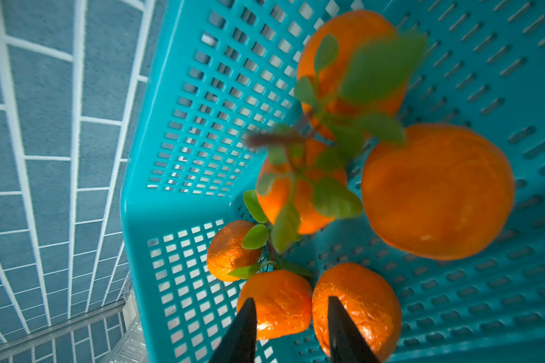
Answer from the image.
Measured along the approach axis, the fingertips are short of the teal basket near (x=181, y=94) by 9 cm.
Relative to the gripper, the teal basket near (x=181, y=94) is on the left.
